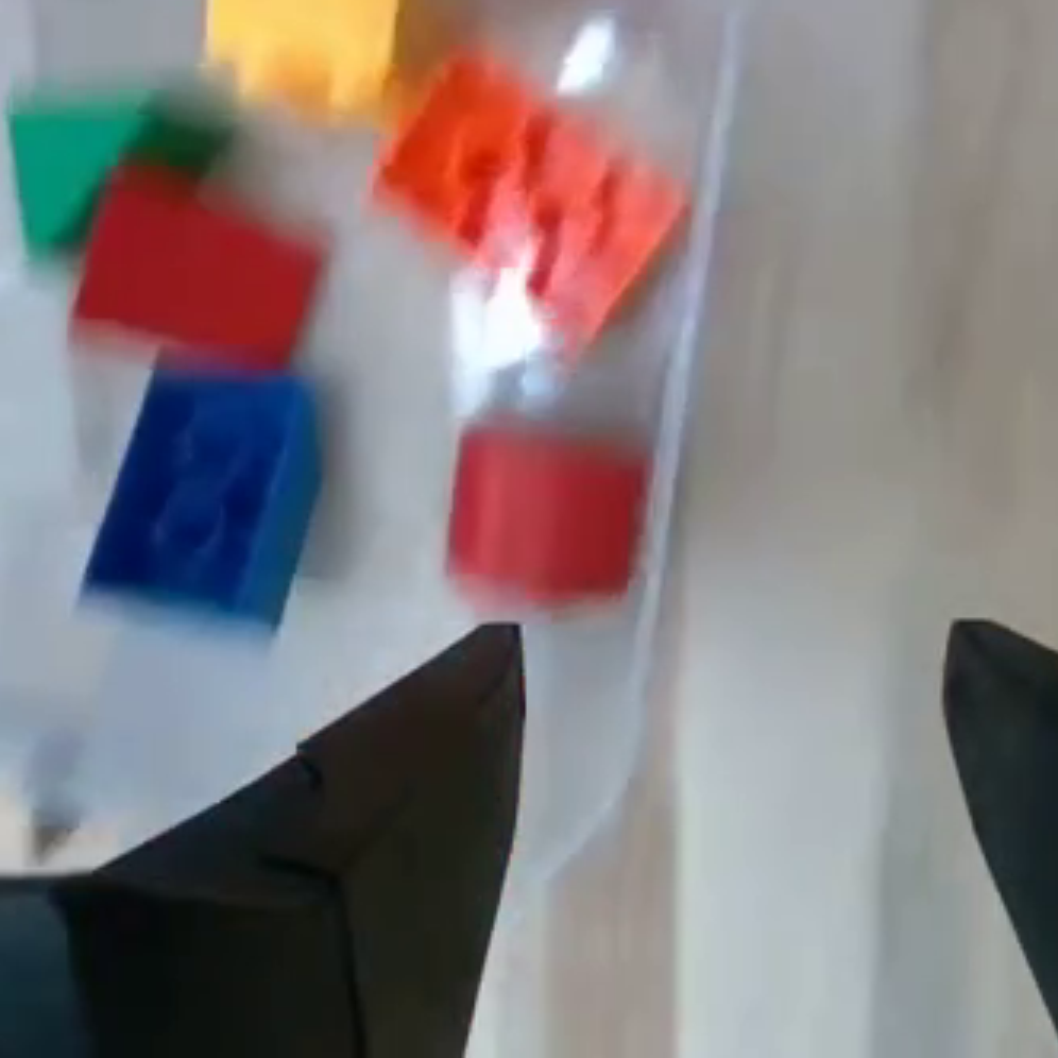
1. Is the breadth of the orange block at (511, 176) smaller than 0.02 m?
no
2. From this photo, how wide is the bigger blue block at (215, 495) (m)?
0.036 m
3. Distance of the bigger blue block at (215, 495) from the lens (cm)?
19.7 cm
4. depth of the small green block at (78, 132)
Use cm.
18.1 cm
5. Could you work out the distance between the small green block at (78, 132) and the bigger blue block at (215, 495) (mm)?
69 mm
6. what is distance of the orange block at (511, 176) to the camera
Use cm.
18.2 cm
